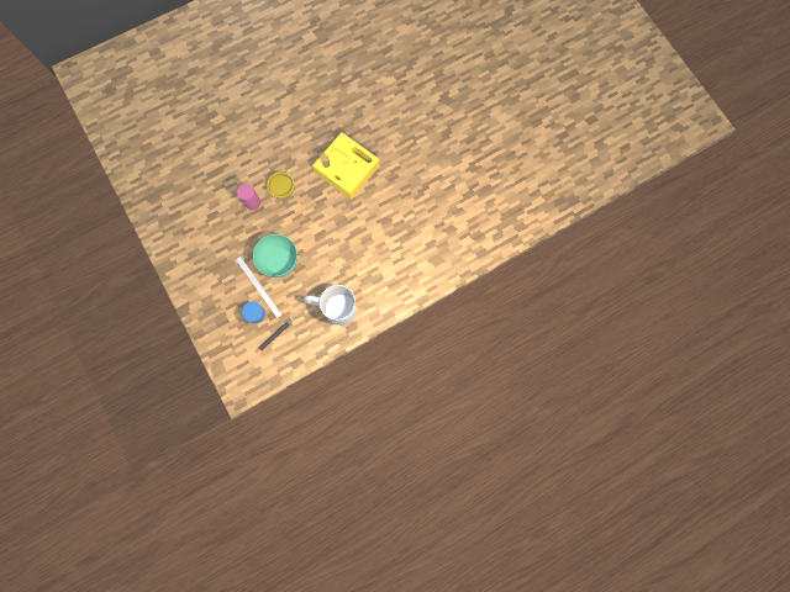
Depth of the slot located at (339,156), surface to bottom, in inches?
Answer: 0.2
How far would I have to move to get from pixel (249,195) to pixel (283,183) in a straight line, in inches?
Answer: 3.9
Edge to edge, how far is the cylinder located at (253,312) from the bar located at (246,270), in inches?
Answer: 0.4
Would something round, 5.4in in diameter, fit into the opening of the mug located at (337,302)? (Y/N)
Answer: N
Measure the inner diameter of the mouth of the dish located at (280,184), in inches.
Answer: 2.2
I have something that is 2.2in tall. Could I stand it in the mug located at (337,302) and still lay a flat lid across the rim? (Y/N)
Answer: Y
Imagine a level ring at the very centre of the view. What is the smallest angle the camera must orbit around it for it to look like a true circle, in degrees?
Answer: 12
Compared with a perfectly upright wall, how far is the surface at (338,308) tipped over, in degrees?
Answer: 90
